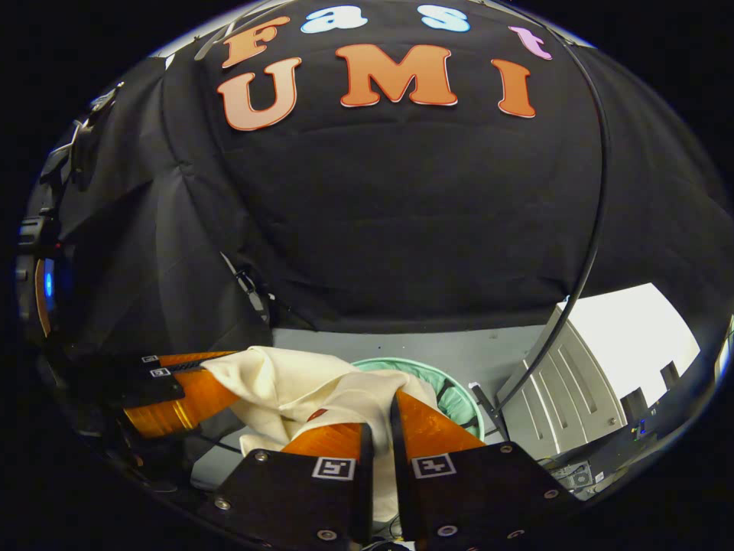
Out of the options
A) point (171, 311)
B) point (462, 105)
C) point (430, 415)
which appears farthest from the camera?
point (171, 311)

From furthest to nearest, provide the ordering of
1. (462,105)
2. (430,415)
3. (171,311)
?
(171,311) > (462,105) > (430,415)

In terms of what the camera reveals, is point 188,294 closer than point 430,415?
No

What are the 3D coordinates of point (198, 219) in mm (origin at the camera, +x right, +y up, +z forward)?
(-638, 245, 746)

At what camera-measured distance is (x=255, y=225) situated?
2.811 feet

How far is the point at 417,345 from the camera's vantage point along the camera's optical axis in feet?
3.433

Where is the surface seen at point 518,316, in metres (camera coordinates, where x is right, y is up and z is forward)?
(0.736, -0.223, 1.020)

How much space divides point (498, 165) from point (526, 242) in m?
0.364

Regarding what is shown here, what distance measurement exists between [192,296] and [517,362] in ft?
4.573

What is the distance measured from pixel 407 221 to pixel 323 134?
44.0cm

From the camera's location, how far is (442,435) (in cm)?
8.8

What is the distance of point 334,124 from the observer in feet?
2.063

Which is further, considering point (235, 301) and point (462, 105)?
point (235, 301)

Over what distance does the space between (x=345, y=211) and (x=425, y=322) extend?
652 mm

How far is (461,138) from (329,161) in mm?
435

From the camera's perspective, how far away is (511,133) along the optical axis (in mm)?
588

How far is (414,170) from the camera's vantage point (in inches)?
27.84

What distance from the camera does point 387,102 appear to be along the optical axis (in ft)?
1.891

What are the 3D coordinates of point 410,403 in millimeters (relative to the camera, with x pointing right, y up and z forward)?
(26, -87, 127)

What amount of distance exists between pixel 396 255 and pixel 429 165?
382mm

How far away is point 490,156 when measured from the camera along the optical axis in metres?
0.649

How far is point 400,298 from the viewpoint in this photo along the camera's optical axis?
1008 millimetres

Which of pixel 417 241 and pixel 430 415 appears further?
pixel 417 241
